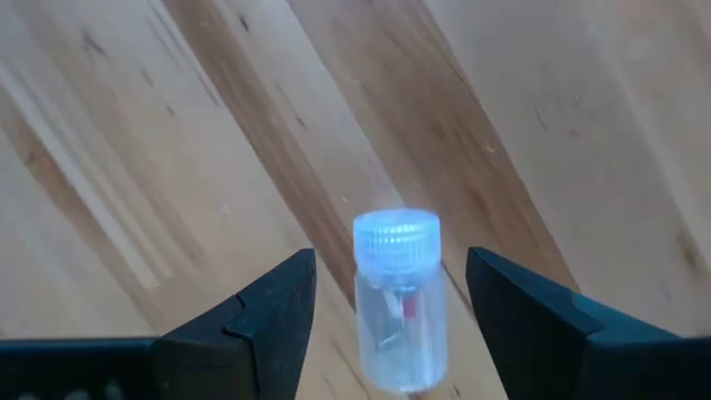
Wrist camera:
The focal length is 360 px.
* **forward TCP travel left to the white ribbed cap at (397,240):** 0.012 m
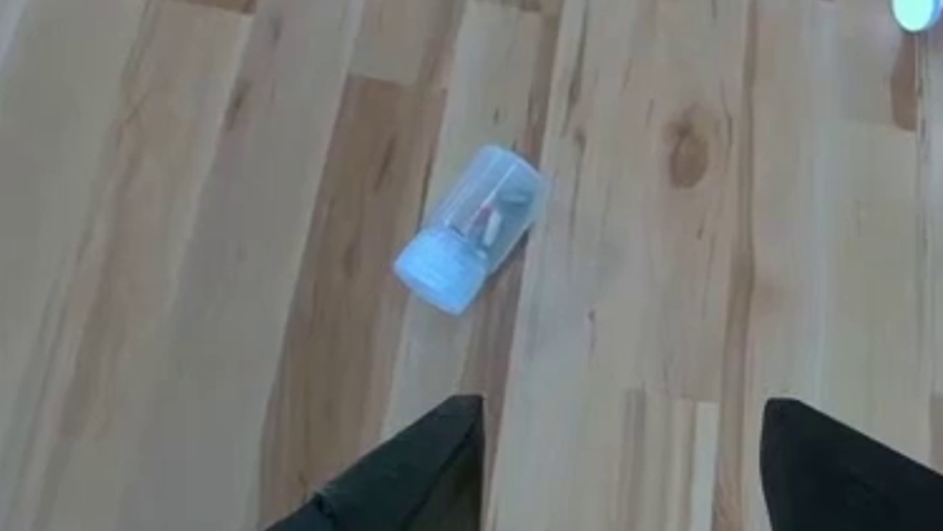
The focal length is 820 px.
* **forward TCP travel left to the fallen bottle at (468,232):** 0.203 m
